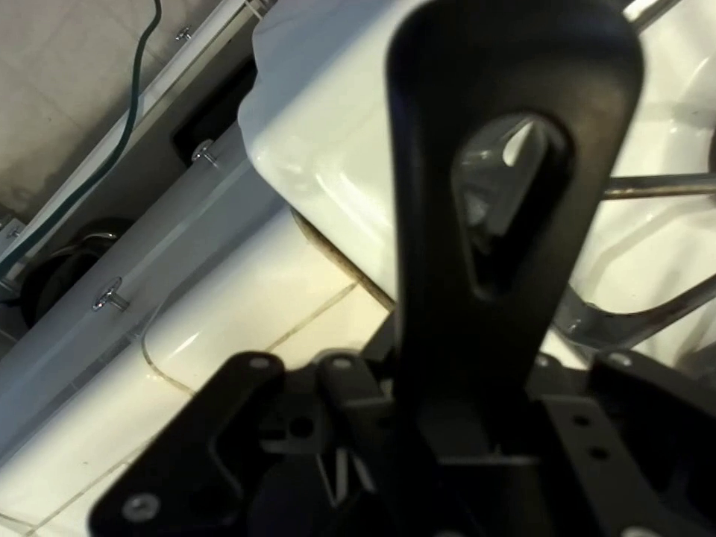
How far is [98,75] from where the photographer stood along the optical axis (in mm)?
1060

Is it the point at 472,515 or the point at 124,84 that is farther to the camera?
the point at 124,84

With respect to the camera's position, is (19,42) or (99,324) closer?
(99,324)

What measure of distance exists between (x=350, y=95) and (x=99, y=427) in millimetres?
211

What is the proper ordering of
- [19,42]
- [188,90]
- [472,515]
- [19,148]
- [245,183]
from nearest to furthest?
[472,515] → [245,183] → [188,90] → [19,42] → [19,148]

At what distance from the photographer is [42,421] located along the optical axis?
302 mm

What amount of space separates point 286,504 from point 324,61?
151 mm

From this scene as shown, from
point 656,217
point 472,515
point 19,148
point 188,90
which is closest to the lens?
point 472,515

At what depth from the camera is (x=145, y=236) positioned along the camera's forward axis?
58.3 cm

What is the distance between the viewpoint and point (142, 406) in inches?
10.61

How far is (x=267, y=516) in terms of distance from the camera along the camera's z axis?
9.8 cm

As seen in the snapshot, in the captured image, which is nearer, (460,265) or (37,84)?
(460,265)

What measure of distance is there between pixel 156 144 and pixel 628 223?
32.55 inches

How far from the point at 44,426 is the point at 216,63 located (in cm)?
71.9

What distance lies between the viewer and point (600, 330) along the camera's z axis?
25.7cm

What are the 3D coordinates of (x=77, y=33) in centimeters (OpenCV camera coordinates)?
(-54.0, -45.3, 102.0)

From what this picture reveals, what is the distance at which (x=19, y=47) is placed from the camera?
3.351 feet

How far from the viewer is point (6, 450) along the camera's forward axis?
0.313 metres

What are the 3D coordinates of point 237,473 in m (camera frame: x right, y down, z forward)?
(-0.021, 0.035, 0.092)

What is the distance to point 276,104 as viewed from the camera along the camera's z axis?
0.677 ft

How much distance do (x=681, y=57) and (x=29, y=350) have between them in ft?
2.338

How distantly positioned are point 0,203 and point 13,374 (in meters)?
0.751

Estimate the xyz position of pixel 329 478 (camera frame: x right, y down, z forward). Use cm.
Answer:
(-0.7, 4.7, 12.1)
